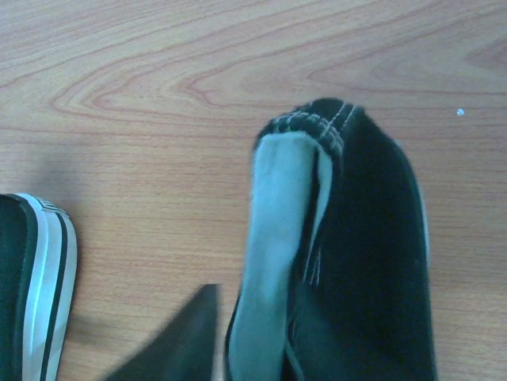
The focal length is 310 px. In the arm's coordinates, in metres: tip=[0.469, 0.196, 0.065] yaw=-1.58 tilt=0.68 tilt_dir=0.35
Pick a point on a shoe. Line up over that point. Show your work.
Shoe: pixel (37, 234)
Going straight down, the gripper lands at: (287, 283)
Error right in the image ≈ -0.121 m
Error up in the image ≈ 0.021 m
Image right, in the arm's axes = (cos(yaw), sin(yaw)) = (cos(-1.58), sin(-1.58)) = (-0.009, -1.000)
Image up, in the arm's axes = (-sin(yaw), cos(yaw)) = (1.000, -0.009)
Move = error right × image right + error up × image up = -0.121 × (-0.009, -1.000) + 0.021 × (1.000, -0.009) = (0.022, 0.121) m
Goal = tip + move = (0.469, 0.196) + (0.022, 0.121) = (0.491, 0.317) m
Distance to move = √(0.022² + 0.121²) = 0.123 m
Lined up before moving (within 0.02 m)? 0.123 ≥ 0.02, so no
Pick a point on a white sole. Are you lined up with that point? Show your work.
White sole: pixel (55, 262)
Going straight down, the gripper lands at: (287, 283)
Error right in the image ≈ -0.117 m
Error up in the image ≈ 0.007 m
Image right, in the arm's axes = (cos(yaw), sin(yaw)) = (cos(-1.58), sin(-1.58)) = (-0.009, -1.000)
Image up, in the arm's axes = (-sin(yaw), cos(yaw)) = (1.000, -0.009)
Move = error right × image right + error up × image up = -0.117 × (-0.009, -1.000) + 0.007 × (1.000, -0.009) = (0.008, 0.117) m
Goal = tip + move = (0.469, 0.196) + (0.008, 0.117) = (0.477, 0.313) m
Distance to move = √(0.008² + 0.117²) = 0.117 m
Lined up (within 0.02 m)? 0.117 ≥ 0.02, so no
